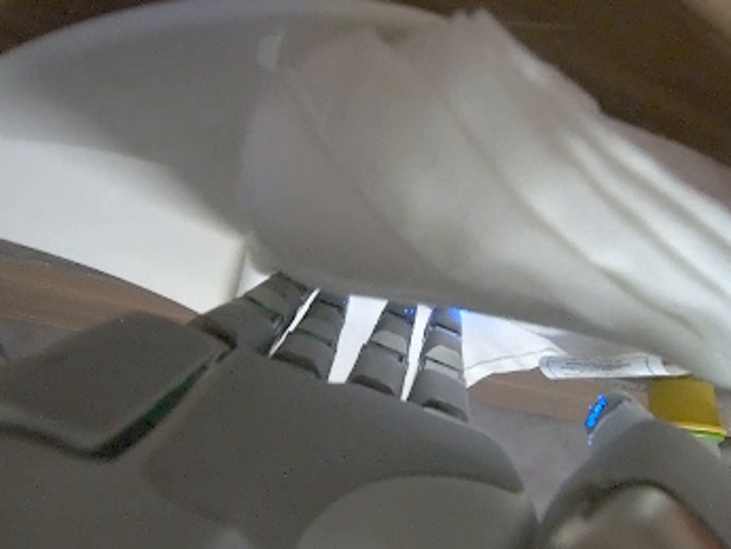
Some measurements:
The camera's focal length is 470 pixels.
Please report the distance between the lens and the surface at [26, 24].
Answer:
approx. 4.5 inches
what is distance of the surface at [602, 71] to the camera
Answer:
approx. 3.7 inches
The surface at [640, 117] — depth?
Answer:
approx. 4.1 inches
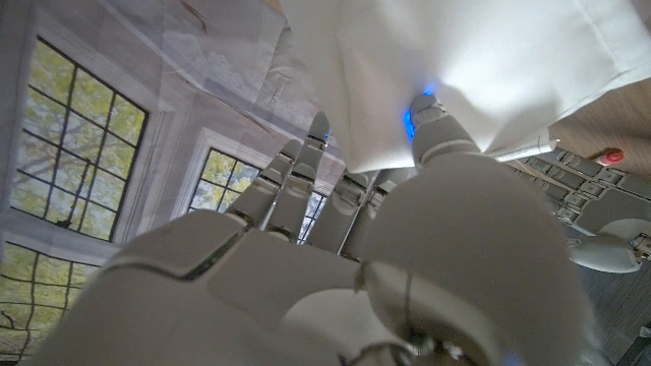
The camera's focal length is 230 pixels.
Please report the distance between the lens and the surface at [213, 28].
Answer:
approx. 16.5 inches
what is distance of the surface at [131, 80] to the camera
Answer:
approx. 15.9 inches
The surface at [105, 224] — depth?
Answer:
approx. 18.4 inches
